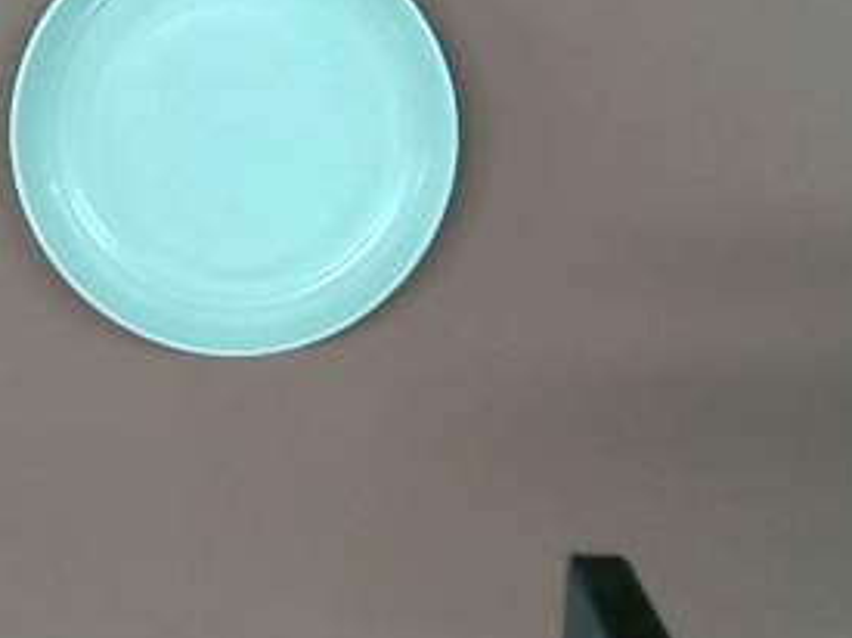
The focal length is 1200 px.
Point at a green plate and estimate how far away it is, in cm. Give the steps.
Pixel: (237, 116)
Endpoints: (10, 134), (456, 134)
Apparent size = 456 − 10 = 446 px
Actual size ≈ 19.8 cm
Depth = focal length × actual size ÷ apparent size = 1200 × 19.8 ÷ 446 = 53.3 cm
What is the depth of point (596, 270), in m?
0.564
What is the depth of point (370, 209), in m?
0.553
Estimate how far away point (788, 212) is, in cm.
55.8
